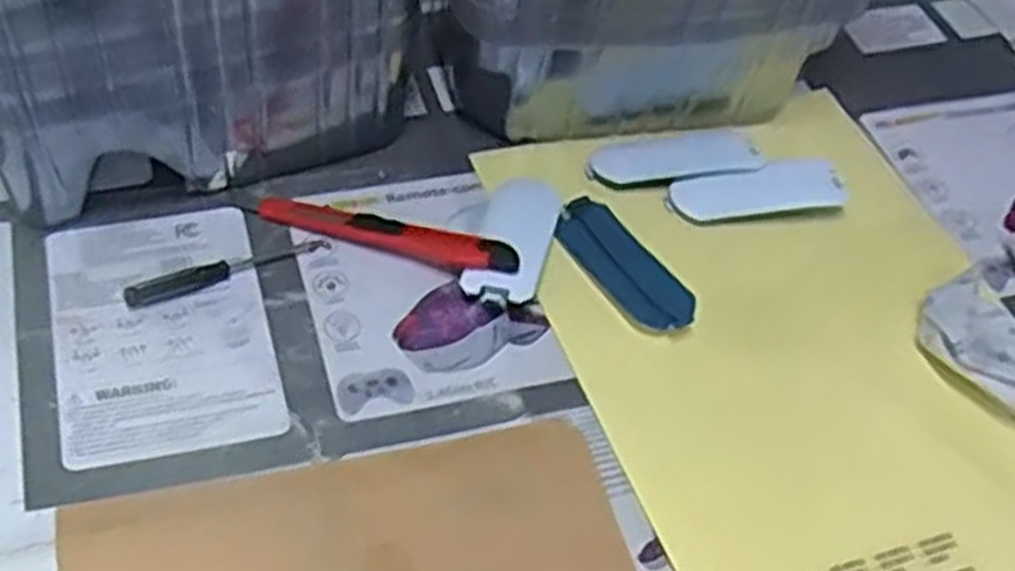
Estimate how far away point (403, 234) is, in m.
0.44
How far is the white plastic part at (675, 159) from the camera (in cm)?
48.1
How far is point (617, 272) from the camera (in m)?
0.45
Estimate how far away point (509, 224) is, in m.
0.44
